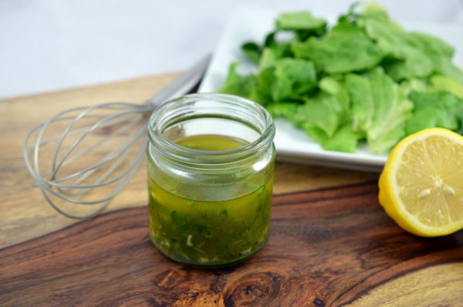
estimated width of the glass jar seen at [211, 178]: 6.0 cm.
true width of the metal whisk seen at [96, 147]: 5.6 cm.
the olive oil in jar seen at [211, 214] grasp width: 6.3 cm.
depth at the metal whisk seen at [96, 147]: 51.5 cm.
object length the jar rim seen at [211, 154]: 5.9 cm.
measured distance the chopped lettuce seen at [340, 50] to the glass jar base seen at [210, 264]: 19.5 cm.
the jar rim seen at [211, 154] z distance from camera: 38.6 cm.
